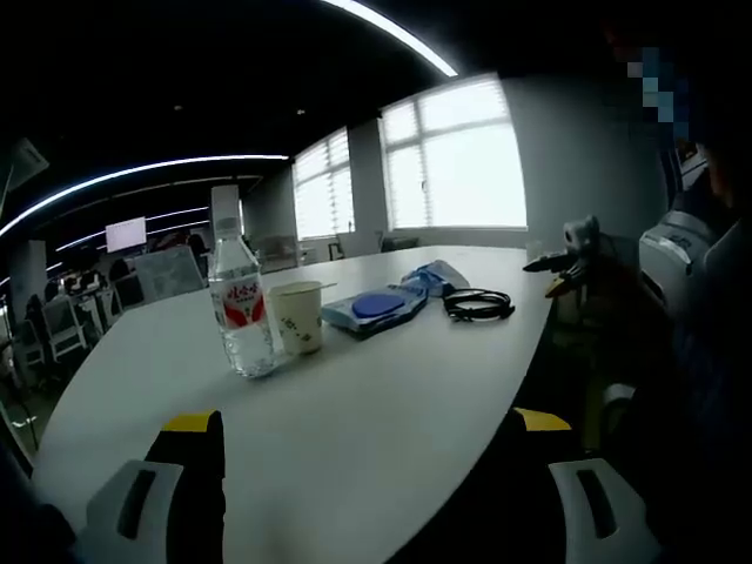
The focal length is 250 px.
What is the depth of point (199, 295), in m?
0.824
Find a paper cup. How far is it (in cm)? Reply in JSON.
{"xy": [296, 302], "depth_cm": 28.2}
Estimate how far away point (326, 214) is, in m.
4.124
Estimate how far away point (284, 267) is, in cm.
273.1
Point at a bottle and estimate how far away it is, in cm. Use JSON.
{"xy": [236, 290], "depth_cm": 22.1}
